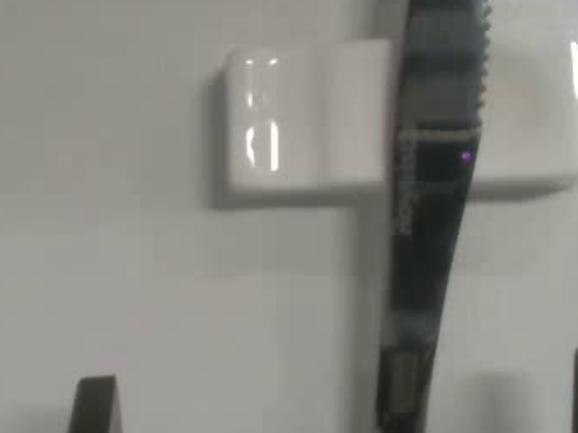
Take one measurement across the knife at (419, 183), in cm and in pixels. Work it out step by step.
True span ≈ 1.6 cm
Edge pixels: (391, 181), (469, 188)
Apparent span = sqrt((469 - 391)^2 + (188 - 181)^2) = 78 px
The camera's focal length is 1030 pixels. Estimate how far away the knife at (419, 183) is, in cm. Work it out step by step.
Depth = focal length * true span / apparent span = 1030 * 1.6 / 78 = 21.1 cm
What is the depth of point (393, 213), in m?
0.22
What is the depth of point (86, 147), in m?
0.24
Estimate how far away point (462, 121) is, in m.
0.21
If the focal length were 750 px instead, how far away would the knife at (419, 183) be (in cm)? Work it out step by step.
Depth = focal length * true span / apparent span = 750 * 1.6 / 78 = 15.4 cm
